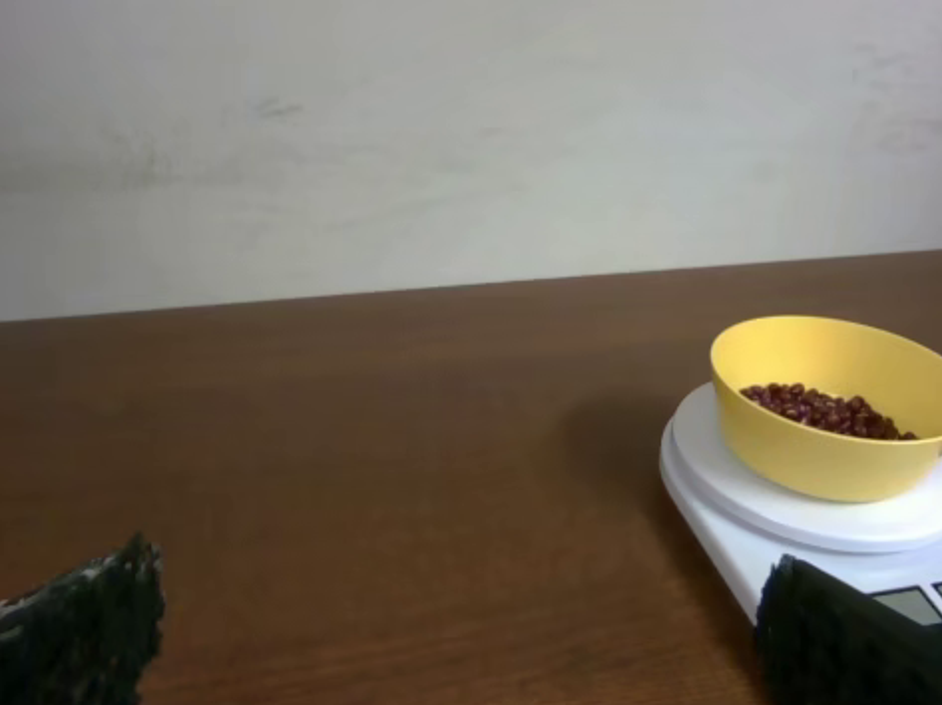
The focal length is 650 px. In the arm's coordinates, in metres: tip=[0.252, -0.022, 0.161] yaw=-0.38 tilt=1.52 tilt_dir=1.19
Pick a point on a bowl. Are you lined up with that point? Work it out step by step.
Bowl: at (839, 457)
Going straight down, the gripper lands: below the picture
Error right in the picture ≈ 0.158 m
Error up in the picture ≈ 0.158 m
Picture right, in the arm's axes = (cos(yaw), sin(yaw)) = (cos(-0.38), sin(-0.38)) = (0.929, -0.371)
Picture up, in the arm's axes = (-sin(yaw), cos(yaw)) = (0.371, 0.929)
Move = error right × picture right + error up × picture up = 0.158 × (0.929, -0.371) + 0.158 × (0.371, 0.929) = (0.205, 0.088) m
Target = tip + move = (0.252, -0.022) + (0.205, 0.088) = (0.457, 0.066) m
Length of the move = √(0.205² + 0.088²) = 0.223 m
Lined up (within 0.02 m)? 0.223 ≥ 0.02, so no
